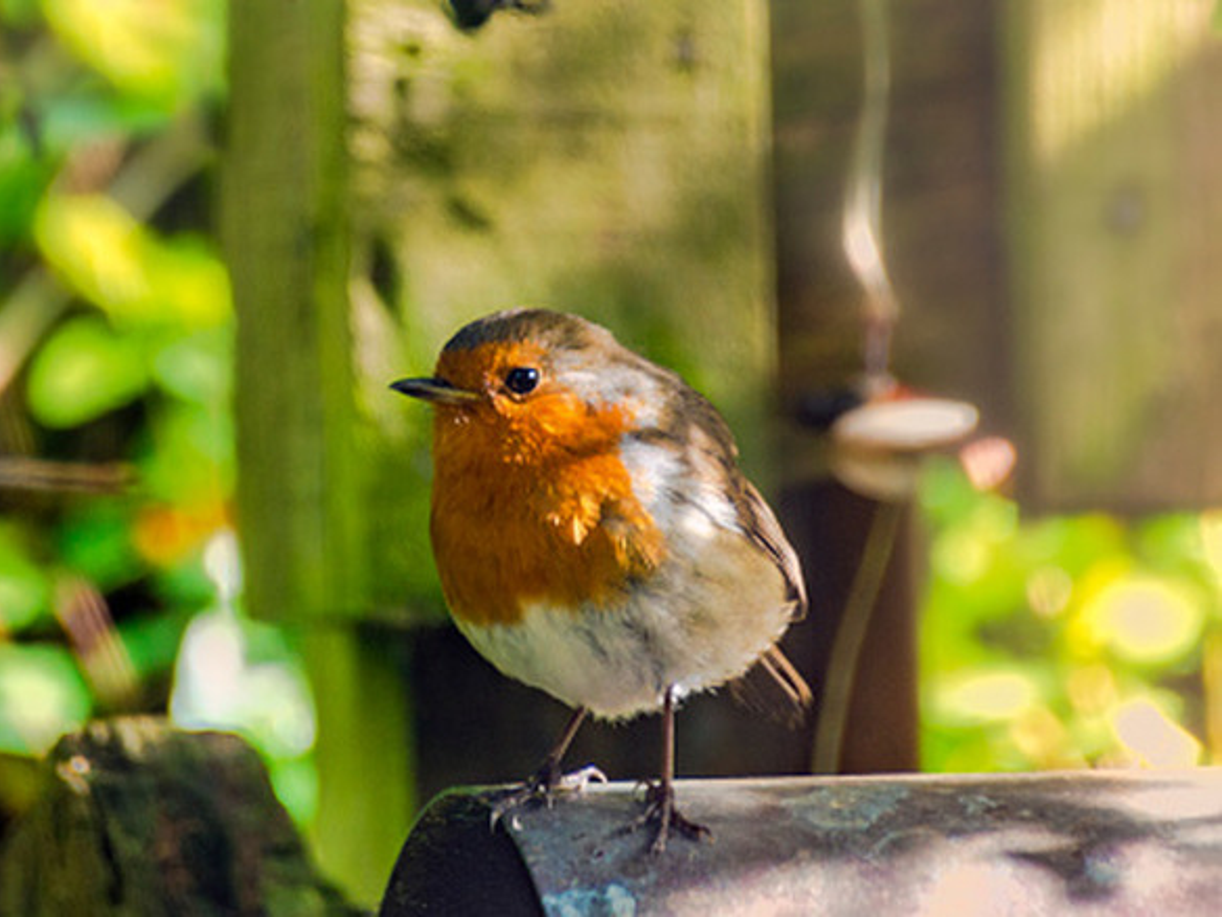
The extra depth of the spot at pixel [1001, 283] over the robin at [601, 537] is 0.100 m.
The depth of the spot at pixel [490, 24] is 0.573 m.
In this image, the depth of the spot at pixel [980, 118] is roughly 0.660 m.
